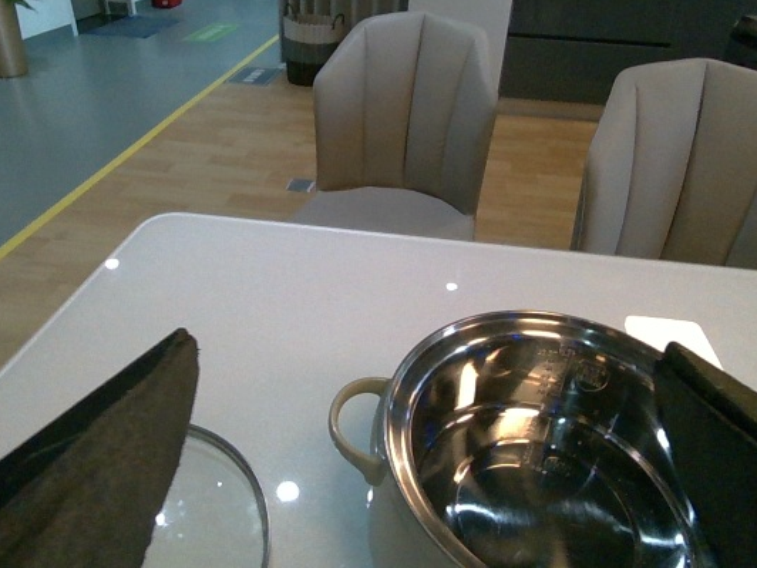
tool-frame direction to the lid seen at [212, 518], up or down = Down
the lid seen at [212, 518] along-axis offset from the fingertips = 19.3cm
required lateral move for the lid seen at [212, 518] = Left
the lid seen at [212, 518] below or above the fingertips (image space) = Below
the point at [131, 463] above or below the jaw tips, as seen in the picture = Below
